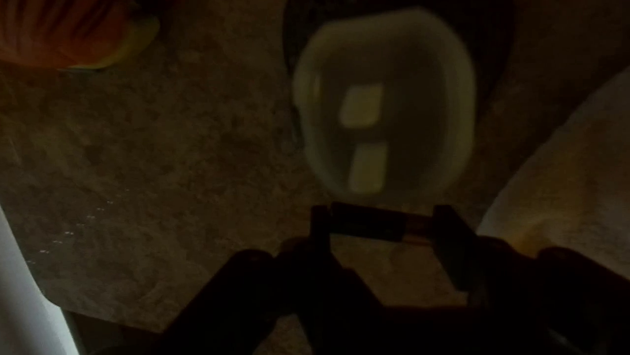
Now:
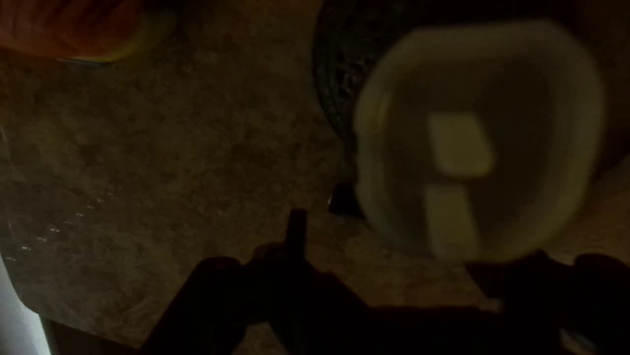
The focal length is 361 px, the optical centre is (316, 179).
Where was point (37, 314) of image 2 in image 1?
[60, 308]
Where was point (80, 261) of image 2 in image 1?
[95, 254]
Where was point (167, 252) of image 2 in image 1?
[172, 239]
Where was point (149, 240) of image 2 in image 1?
[155, 229]
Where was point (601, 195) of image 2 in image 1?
[551, 151]
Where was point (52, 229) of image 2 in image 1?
[66, 226]
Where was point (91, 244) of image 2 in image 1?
[104, 238]
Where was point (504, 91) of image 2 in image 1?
[402, 64]
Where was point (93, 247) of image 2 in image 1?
[106, 240]
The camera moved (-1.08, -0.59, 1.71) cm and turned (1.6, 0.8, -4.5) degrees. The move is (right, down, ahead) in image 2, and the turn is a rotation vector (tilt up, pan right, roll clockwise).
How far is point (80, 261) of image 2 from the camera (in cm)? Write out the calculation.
In image 1: (95, 254)
Lens distortion: small
Without the rotation = (95, 254) rotated by (-1.6, -0.8, 4.5) degrees = (81, 247)
Parallax in y = 247 - 261 = -14 px
Pixels from centre = 247 - 179 = 68 px
Depth = (focal length * move down - pixels from centre * move ahead) / parallax = (361 * (-0.59) - 68 * 1.71) / (-14) = (-212.99 - 116.28) / (-14) = -329.27 / (-14) = 23.5 cm
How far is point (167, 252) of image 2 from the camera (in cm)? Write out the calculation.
In image 1: (172, 239)
Lens distortion: small
Without the rotation = (172, 239) rotated by (-1.6, -0.8, 4.5) degrees = (161, 238)
Parallax in y = 238 - 252 = -14 px
Pixels from centre = 238 - 179 = 59 px
Depth = (focal length * move down - pixels from centre * move ahead) / parallax = (361 * (-0.59) - 59 * 1.71) / (-14) = (-212.99 - 100.89) / (-14) = -313.88 / (-14) = 22.4 cm
